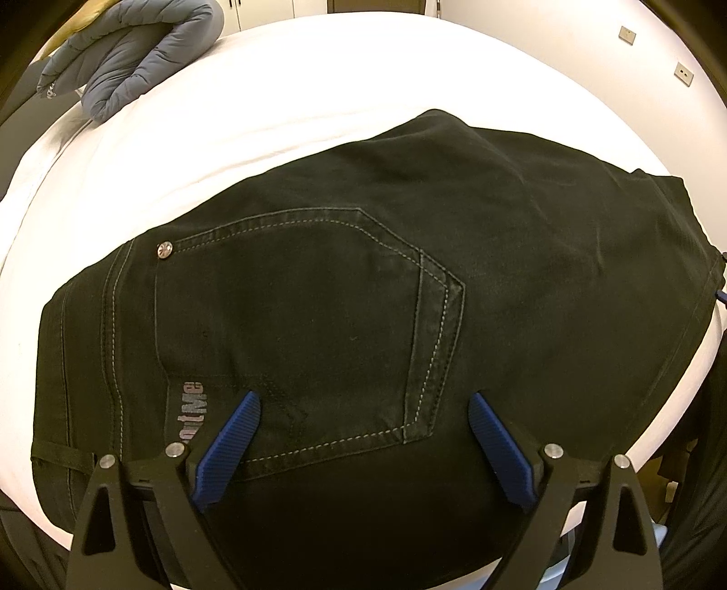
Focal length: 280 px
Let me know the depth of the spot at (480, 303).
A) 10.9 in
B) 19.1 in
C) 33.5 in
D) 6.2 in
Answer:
D
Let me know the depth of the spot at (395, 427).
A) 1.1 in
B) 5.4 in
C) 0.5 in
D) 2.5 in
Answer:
B
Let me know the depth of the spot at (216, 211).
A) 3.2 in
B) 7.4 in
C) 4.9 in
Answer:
B
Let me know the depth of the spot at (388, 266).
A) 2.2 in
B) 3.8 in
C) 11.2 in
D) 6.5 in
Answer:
D
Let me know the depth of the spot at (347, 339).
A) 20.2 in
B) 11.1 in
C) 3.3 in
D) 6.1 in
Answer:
D
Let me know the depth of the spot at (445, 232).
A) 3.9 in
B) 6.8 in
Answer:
B
